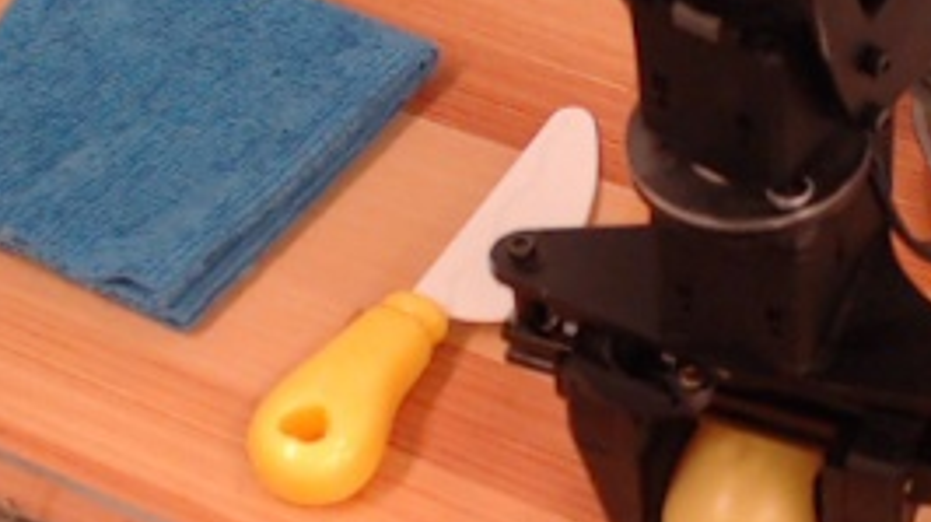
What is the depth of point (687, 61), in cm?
32.5
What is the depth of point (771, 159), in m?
0.33
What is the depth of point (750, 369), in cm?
37.1
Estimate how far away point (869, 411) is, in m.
0.38
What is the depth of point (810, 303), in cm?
35.7
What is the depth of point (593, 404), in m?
0.39
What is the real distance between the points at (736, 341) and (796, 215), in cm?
4.1
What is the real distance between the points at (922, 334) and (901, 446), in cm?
2.0
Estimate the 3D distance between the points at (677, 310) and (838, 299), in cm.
3.0
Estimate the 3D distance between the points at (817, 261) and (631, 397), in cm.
5.5
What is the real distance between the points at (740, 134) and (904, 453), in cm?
7.7
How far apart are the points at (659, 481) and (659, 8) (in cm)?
13.1
